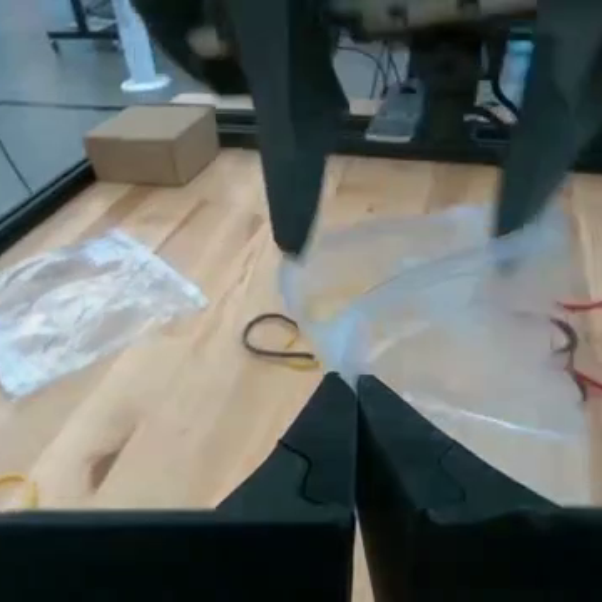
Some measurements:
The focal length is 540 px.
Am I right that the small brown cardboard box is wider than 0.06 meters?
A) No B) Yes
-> B
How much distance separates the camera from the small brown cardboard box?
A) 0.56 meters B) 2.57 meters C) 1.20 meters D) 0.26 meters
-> A
